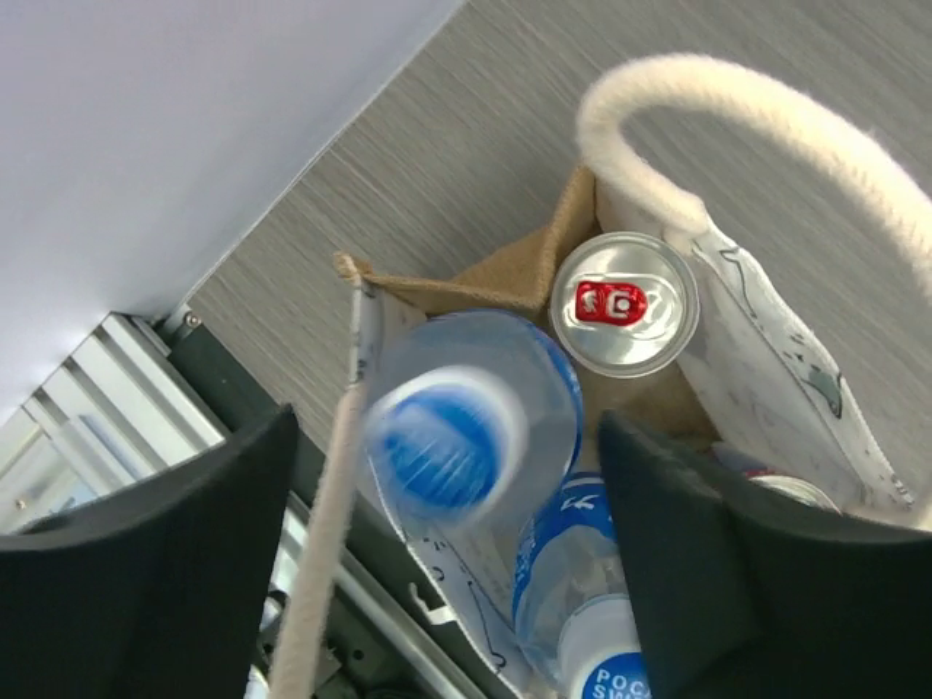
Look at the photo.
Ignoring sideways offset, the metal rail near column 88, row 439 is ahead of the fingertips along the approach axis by 11.3 cm.
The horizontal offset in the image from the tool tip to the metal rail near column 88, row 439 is 24.2 cm to the left.
